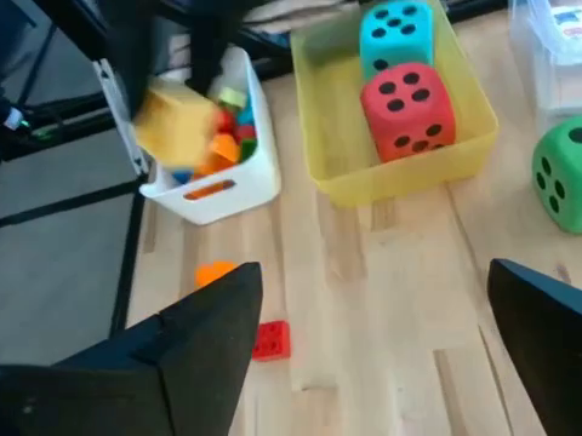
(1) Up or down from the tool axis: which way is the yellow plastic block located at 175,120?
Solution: Go up.
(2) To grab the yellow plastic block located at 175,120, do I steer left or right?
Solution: I'm going with left.
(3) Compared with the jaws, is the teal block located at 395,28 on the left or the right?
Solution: I'm going with right.
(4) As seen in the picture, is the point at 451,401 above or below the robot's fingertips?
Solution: In the picture, the point at 451,401 is below the robot's fingertips.
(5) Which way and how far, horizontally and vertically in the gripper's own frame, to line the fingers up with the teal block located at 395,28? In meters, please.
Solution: It's 0.043 m right and 0.097 m up in the gripper's frame.
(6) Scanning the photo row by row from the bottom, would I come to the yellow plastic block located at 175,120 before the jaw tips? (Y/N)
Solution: N.
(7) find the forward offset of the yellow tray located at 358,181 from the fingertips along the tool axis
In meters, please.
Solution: 0.276 m ahead.
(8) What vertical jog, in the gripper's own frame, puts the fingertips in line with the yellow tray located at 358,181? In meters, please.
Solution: Shift 0.047 m down.
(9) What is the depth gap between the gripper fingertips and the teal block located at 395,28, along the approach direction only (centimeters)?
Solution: About 38.6 cm.
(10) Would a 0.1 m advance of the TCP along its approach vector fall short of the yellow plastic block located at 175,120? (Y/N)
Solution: N
